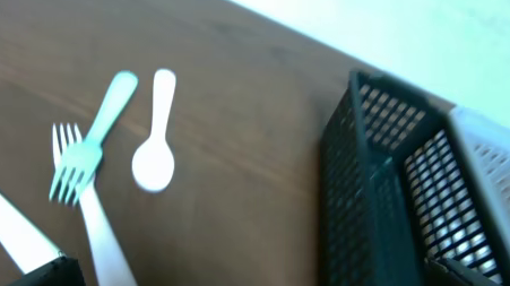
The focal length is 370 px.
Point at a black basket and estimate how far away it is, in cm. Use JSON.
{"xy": [404, 214], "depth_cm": 38.7}
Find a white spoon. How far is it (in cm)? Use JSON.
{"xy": [153, 159], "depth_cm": 30.2}
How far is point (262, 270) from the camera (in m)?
0.282
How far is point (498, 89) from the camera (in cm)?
63.9
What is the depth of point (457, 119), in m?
0.397
